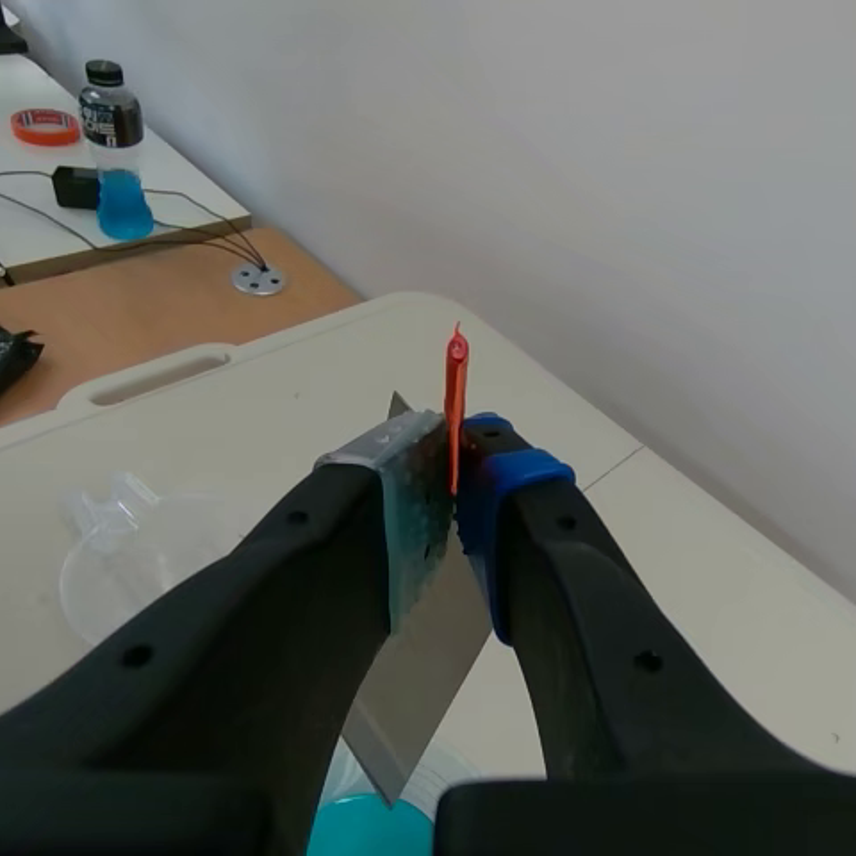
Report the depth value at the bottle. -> approximately 84 cm
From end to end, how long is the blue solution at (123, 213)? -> approximately 9 cm
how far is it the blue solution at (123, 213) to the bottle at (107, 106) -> approximately 16 cm
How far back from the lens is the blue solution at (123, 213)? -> approximately 95 cm
